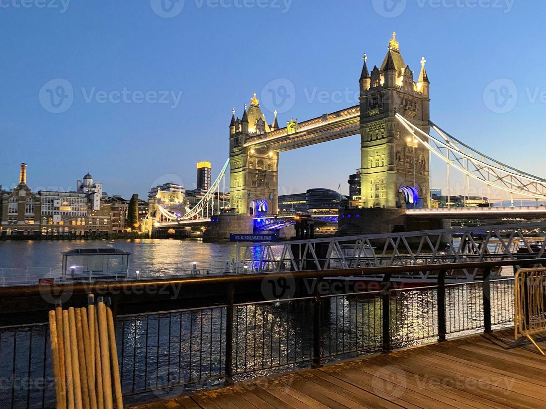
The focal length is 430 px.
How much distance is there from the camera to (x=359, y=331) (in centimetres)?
1558

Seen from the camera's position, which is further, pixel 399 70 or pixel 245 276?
pixel 399 70

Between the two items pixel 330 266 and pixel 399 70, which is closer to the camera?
pixel 330 266

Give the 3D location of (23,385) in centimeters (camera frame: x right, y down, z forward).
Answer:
(-606, 439, 1041)

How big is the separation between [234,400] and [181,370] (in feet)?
27.2

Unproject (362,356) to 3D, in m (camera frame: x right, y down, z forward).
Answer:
(1.08, 1.84, 5.17)

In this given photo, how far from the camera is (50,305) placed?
17.8 m

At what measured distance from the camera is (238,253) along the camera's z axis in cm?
2316

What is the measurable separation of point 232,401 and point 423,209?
53.3m

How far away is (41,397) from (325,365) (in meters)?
8.17

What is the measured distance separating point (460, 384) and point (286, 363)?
1845 millimetres

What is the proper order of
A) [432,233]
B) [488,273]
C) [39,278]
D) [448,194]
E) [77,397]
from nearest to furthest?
[77,397] < [488,273] < [432,233] < [39,278] < [448,194]

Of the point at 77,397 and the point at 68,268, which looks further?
the point at 68,268

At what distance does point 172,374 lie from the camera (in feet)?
36.3

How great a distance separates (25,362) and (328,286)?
46.6 ft

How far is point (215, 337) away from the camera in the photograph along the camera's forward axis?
14.1 metres

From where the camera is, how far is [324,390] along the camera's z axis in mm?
4098

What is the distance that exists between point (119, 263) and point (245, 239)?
24.2ft

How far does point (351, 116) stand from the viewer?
68.5 metres

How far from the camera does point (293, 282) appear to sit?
22.1 m

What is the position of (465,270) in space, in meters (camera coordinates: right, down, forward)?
(9.52, 3.27, 21.17)

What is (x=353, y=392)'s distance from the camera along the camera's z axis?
405 cm

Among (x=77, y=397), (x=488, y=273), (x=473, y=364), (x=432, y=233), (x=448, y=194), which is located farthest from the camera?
(x=448, y=194)
